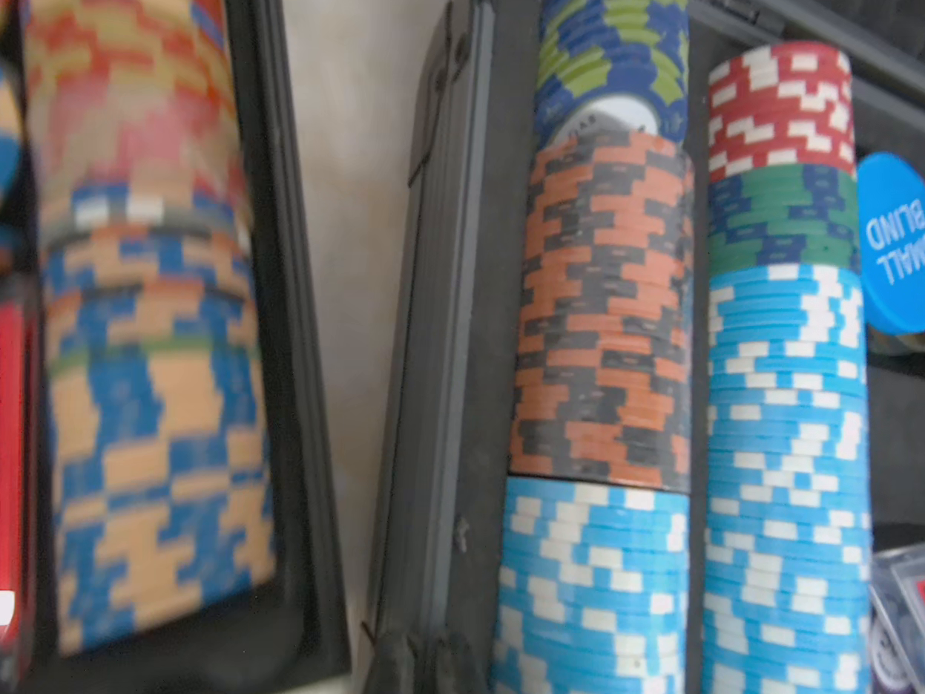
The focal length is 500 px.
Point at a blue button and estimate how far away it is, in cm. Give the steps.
Location: (903, 231)
Endpoints: (898, 157), (910, 332)
Size in the image = sqrt((910 - 898)^2 + (332 - 157)^2) = 175 px
Actual size: about 5.5 cm
Depth = focal length * actual size / size in the image = 500 * 5.5 / 175 = 15.7 cm
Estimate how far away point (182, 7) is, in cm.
9.4
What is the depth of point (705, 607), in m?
0.117
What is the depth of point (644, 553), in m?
0.096
